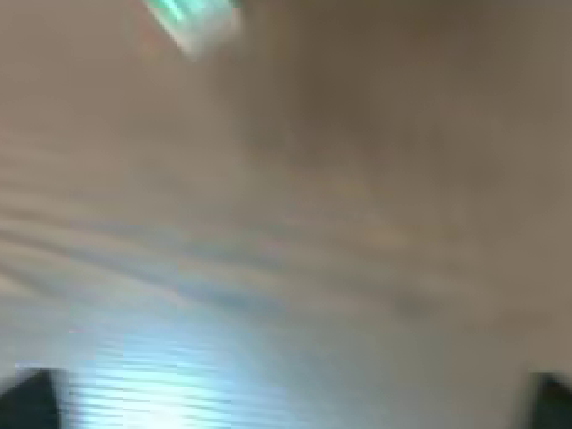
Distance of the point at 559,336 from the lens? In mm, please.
Approximately 257 millimeters.
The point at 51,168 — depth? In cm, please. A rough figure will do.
The point at 51,168 sits about 26 centimeters away.
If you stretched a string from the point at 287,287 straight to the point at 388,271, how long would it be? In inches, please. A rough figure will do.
Roughly 2 inches in a straight line.
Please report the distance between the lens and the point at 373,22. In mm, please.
258 millimeters.
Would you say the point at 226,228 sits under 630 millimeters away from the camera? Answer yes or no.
Yes.
